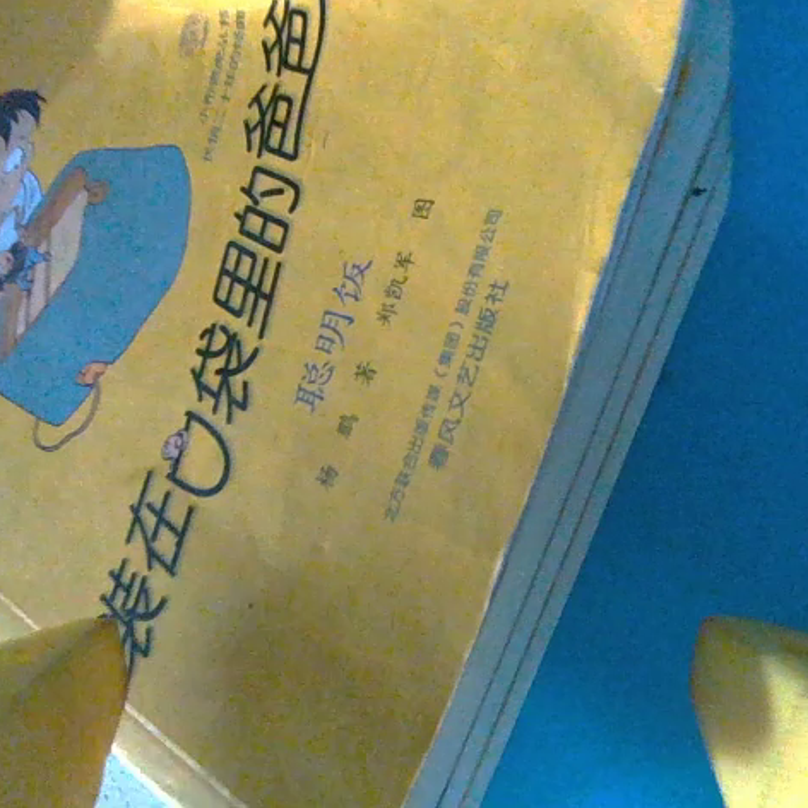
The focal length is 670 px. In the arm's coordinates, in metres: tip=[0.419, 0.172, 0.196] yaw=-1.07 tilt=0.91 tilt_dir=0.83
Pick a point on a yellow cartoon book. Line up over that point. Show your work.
Yellow cartoon book: pixel (266, 303)
Going straight down, the gripper lands at: (406, 652)
Error right in the picture ~ -0.022 m
Error up in the picture ~ 0.056 m
Picture right, in the arm's axes = (cos(yaw), sin(yaw)) = (cos(-1.07), sin(-1.07)) = (0.480, -0.877)
Picture up, in the arm's axes = (-sin(yaw), cos(yaw)) = (0.877, 0.480)
Move = error right * picture right + error up * picture up = -0.022 * (0.480, -0.877) + 0.056 * (0.877, 0.480) = (0.039, 0.046) m
New position = tip + move = (0.419, 0.172) + (0.039, 0.046) = (0.458, 0.218) m
Length of the move = sqrt(0.039**2 + 0.046**2) = 0.060 m
Lined up to begin with (within 0.02 m)? 0.060 >= 0.02, so no
